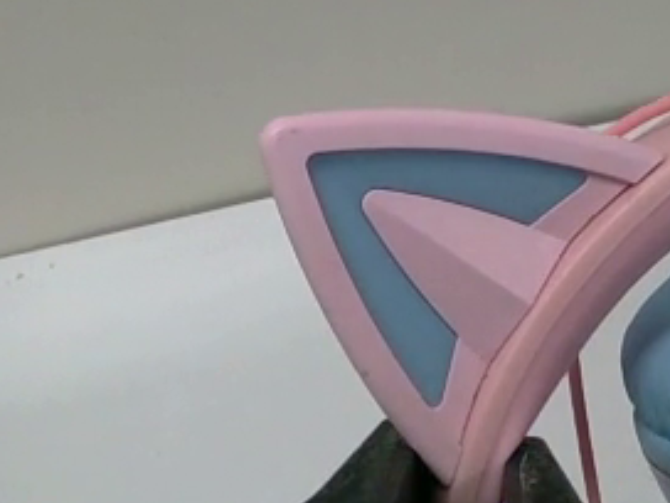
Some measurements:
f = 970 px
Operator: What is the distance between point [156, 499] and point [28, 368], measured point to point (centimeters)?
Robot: 15.2
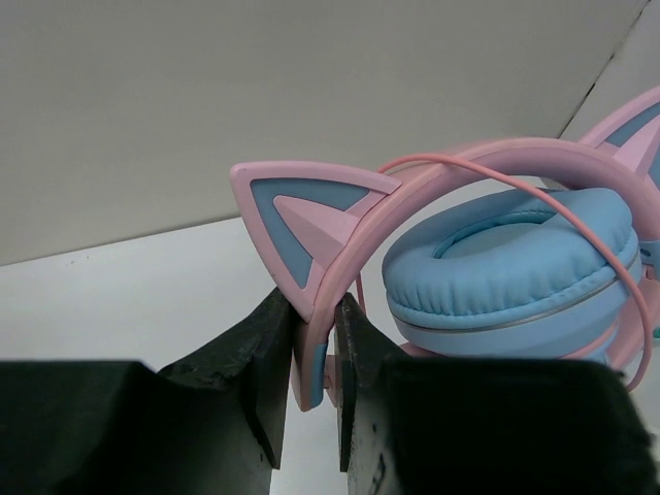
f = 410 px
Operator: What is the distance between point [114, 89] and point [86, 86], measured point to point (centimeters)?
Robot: 3.1
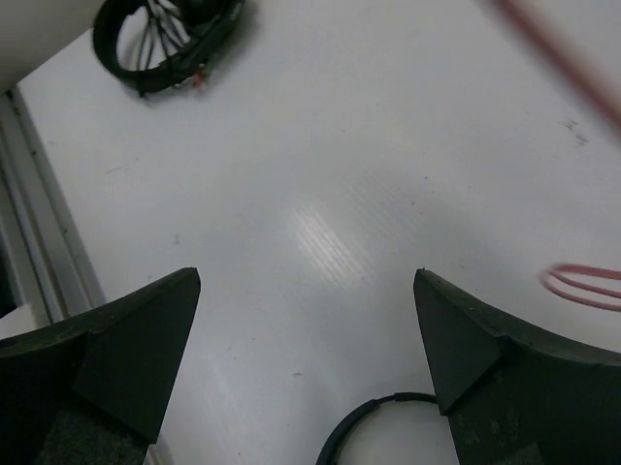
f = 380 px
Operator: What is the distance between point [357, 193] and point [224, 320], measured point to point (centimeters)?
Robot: 14.8
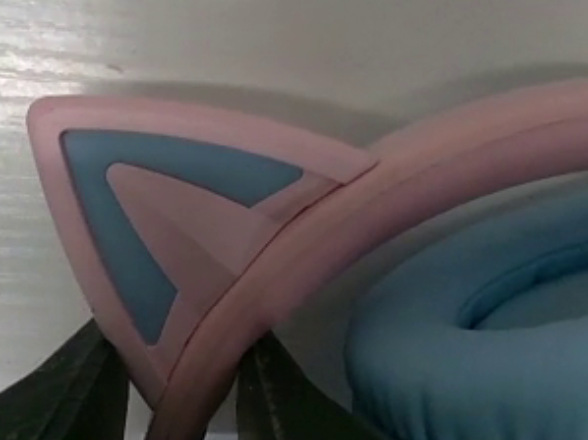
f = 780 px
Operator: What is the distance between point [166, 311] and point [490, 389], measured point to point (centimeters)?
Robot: 4.9
